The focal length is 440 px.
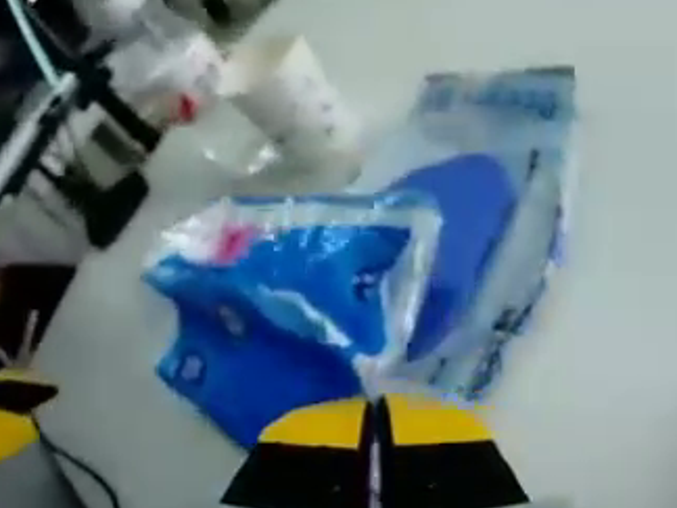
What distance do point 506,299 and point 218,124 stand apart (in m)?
0.233

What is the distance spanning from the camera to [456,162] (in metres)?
0.219

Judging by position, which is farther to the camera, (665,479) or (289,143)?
(289,143)

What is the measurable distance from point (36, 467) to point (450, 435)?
1.249 feet

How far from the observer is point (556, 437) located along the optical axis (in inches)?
5.26

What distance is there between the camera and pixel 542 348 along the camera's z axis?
6.09 inches

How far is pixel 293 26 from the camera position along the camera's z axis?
1.686 feet

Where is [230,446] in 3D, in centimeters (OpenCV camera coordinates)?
(-5.6, 10.0, 21.0)

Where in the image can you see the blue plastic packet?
(299, 281)

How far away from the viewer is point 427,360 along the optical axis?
176 millimetres

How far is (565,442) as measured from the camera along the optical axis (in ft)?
0.430

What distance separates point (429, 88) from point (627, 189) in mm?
137

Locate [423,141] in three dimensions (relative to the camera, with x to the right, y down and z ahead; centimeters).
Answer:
(4.8, -6.3, 24.2)

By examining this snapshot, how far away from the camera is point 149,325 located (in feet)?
1.016

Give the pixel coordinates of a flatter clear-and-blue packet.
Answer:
(517, 157)

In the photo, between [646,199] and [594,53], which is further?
[594,53]

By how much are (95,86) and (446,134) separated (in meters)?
0.561

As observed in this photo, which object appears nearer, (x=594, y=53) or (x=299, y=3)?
(x=594, y=53)

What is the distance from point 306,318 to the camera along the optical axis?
0.434ft
